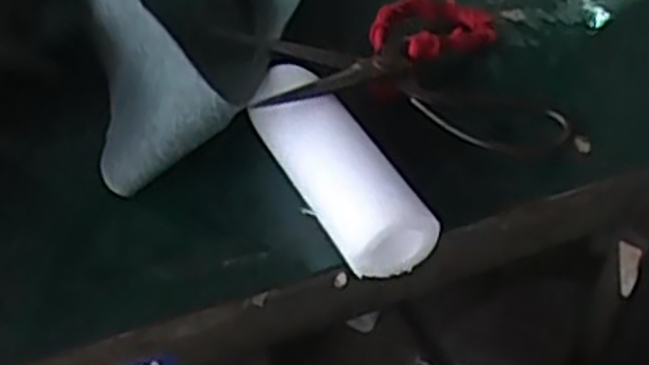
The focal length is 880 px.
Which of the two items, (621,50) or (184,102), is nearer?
(184,102)

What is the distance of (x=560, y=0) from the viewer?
0.60 m

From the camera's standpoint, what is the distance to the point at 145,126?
443mm

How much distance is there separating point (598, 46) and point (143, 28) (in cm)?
30.3

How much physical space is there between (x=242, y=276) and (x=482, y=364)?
0.84 metres

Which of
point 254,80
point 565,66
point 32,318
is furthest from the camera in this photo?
point 565,66

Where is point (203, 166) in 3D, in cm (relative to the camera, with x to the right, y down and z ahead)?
(-6.4, -0.8, 47.4)

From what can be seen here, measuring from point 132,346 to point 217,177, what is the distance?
97 mm

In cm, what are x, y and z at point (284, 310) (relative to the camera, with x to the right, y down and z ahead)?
(-2.1, 6.7, 46.0)

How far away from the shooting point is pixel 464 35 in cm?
54.8

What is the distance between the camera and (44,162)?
18.71 inches

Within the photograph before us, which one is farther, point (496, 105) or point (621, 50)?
point (621, 50)

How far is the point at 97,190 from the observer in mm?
461

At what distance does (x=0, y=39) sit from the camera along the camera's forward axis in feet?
1.66

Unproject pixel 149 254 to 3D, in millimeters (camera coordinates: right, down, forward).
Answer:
(-84, 35, 431)

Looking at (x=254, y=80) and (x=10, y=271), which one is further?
(x=254, y=80)

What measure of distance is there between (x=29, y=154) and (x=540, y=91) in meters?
0.29

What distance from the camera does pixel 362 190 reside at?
0.40 meters

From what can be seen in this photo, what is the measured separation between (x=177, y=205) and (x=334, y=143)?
90 mm

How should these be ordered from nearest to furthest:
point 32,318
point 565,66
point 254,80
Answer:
1. point 32,318
2. point 254,80
3. point 565,66

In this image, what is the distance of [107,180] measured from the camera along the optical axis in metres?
0.46

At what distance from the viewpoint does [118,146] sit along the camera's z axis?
455 millimetres

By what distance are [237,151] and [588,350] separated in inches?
13.88
